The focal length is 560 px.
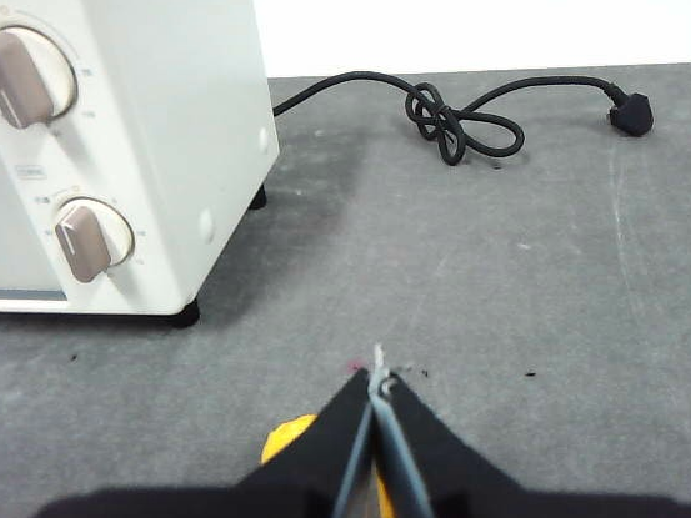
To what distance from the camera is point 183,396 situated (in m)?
0.292

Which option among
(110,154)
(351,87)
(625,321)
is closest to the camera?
(110,154)

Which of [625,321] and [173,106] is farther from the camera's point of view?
[625,321]

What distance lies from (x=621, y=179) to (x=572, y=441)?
27.5cm

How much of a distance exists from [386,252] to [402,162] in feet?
0.485

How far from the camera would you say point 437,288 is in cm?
34.8

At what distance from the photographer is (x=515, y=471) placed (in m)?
0.238

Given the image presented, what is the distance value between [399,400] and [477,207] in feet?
1.112

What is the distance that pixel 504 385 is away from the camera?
278mm

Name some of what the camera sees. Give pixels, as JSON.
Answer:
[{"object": "corn", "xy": [288, 438]}]

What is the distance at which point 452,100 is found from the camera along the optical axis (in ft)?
2.068

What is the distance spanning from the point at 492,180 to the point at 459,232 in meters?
0.089

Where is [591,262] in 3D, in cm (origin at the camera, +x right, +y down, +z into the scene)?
(15.8, 0.2, 35.6)

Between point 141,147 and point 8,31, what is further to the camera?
point 141,147

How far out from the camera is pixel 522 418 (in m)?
0.260

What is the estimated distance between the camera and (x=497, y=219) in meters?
0.411

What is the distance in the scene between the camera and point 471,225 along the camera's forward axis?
0.407m

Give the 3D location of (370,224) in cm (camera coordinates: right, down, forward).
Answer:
(1.9, -2.6, 42.1)
